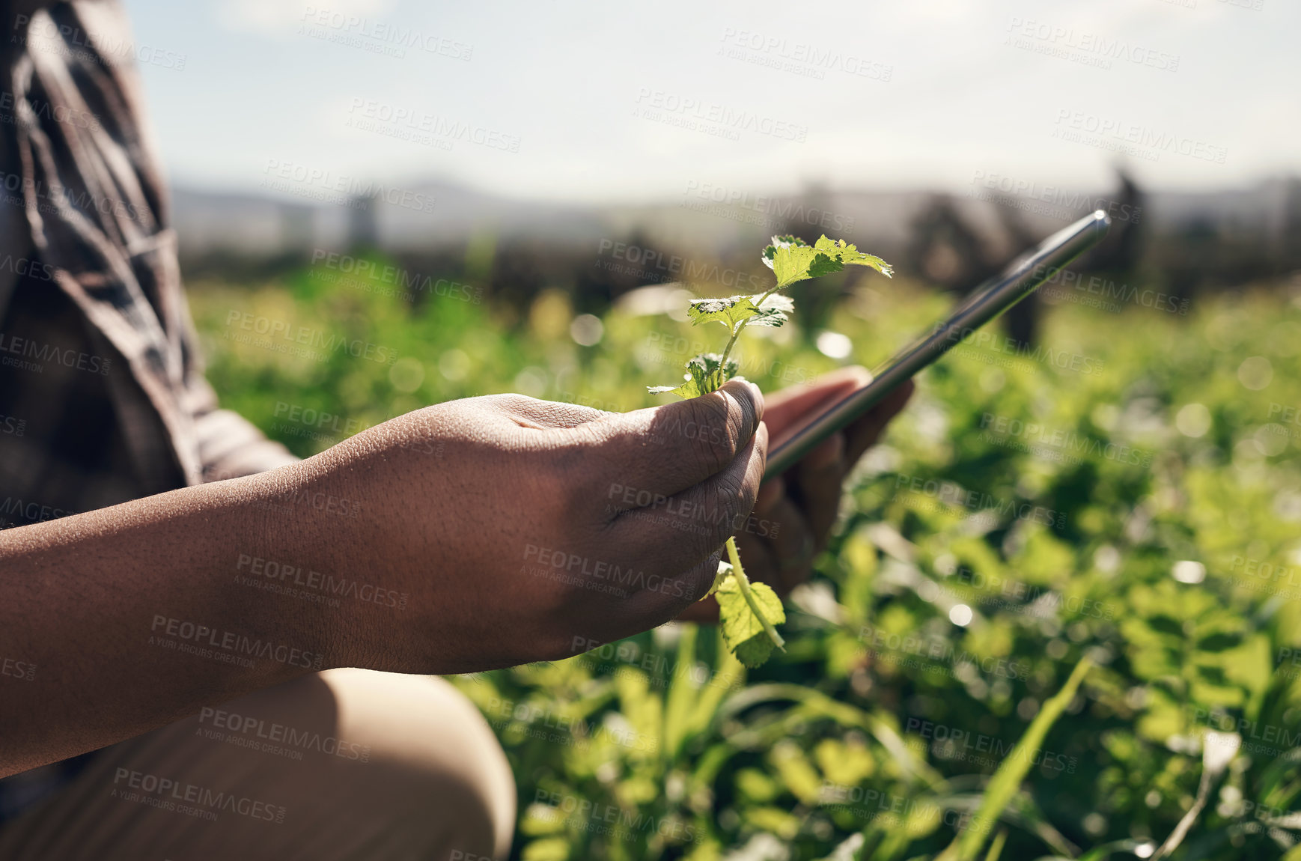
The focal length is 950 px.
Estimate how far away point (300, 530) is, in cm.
27.1
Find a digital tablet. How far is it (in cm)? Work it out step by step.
Position in the image: (941, 337)
Edge pixels: (764, 472), (1105, 215)
Span in the image = √((1105 - 764)² + (472 - 215)²) = 427 px
Real span ≈ 15.0 cm
Distance = focal length · real span / span in the image = 950 · 15.0 / 427 = 33.4 cm
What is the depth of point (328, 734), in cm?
46.5
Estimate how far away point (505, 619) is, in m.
0.274
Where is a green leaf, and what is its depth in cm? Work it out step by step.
Position in the image: (814, 259)
Edge pixels: (763, 259), (888, 264)
Span in the image = √((888 - 763)² + (264 - 259)²) = 125 px
Real span ≈ 4.0 cm
Distance = focal length · real span / span in the image = 950 · 4.0 / 125 = 30.4 cm
